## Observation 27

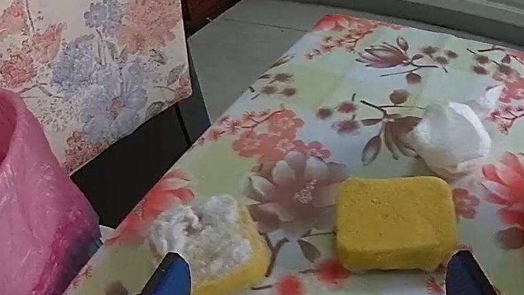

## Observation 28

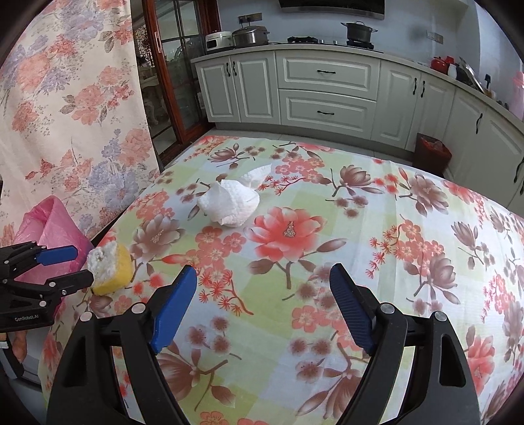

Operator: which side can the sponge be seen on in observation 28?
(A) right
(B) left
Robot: B
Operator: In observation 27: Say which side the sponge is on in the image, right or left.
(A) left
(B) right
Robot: B
